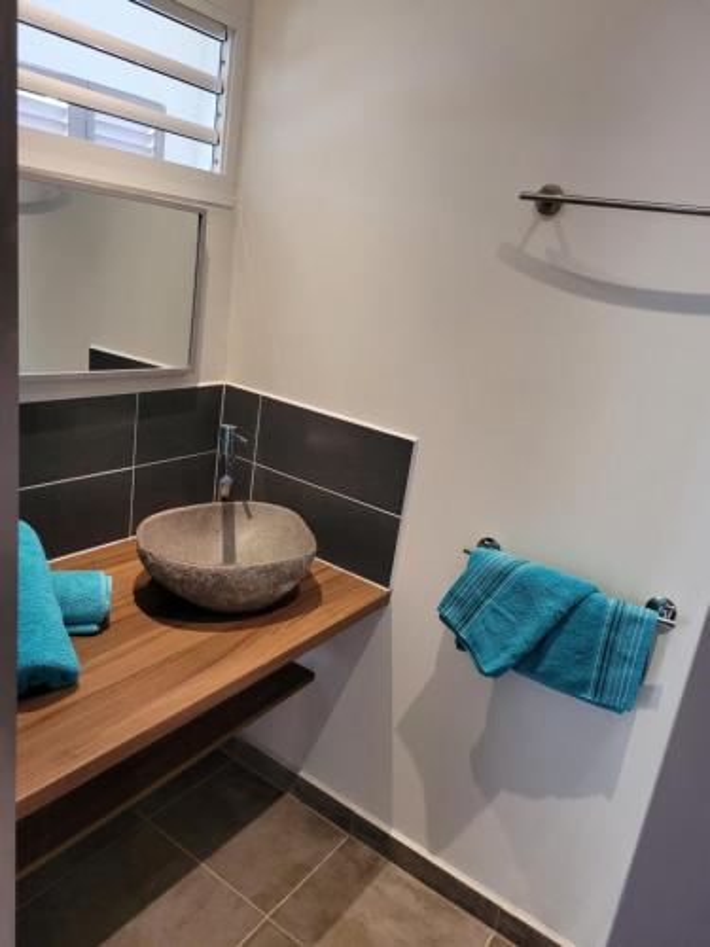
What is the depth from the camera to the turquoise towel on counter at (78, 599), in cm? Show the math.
Edges: (81, 570), (81, 636)
True size across the line of sight ≈ 13.1 cm
Size in the image = 636 − 570 = 66 px
Focal length ≈ 650 px
Distance = focal length × true size / size in the image = 650 × 13.1 / 66 = 129.0 cm
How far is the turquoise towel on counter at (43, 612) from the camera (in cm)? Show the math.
Edges: (22, 520), (22, 698)
True size across the line of sight ≈ 29.8 cm
Size in the image = 698 − 520 = 178 px
Distance = focal length × true size / size in the image = 650 × 29.8 / 178 = 108.8 cm
